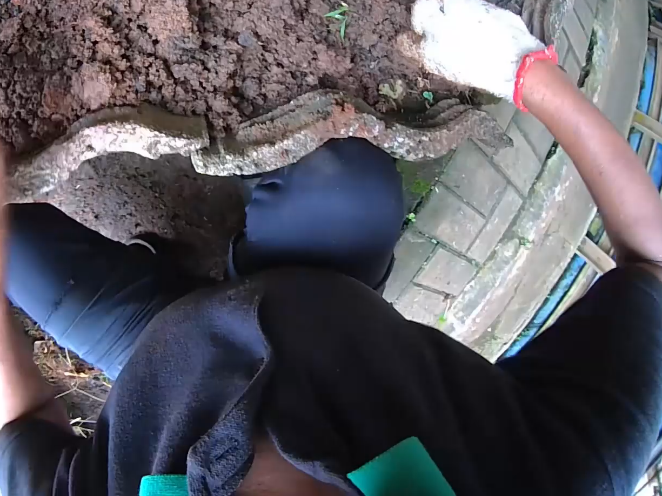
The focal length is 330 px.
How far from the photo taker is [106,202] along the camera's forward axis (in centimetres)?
47.5

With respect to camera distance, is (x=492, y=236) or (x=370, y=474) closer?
(x=370, y=474)

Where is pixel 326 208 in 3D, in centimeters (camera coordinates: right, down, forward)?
(-0.3, -2.8, 23.3)

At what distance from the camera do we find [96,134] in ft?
0.517

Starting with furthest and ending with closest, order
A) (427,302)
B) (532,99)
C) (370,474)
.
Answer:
(427,302) → (532,99) → (370,474)

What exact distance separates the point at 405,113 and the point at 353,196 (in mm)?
132

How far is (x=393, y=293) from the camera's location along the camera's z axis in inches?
29.73

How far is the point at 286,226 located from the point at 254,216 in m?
0.043

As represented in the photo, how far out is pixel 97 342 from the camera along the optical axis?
0.317 meters

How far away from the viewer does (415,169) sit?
63.1 centimetres

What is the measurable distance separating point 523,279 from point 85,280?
1.167m

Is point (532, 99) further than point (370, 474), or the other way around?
point (532, 99)

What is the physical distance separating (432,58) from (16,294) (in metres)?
0.505

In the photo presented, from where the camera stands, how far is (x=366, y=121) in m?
0.234

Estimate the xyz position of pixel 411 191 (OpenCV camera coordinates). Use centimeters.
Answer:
(16.4, -11.0, 64.2)

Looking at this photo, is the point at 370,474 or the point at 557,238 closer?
the point at 370,474

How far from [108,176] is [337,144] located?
1.411 feet

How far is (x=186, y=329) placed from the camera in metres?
0.215

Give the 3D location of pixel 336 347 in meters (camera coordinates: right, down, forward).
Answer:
(0.005, 0.059, 0.191)

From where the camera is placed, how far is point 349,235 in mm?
248

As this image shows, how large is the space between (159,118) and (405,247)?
1.852 ft

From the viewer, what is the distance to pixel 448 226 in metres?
0.696

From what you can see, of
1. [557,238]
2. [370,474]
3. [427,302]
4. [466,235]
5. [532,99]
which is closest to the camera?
[370,474]
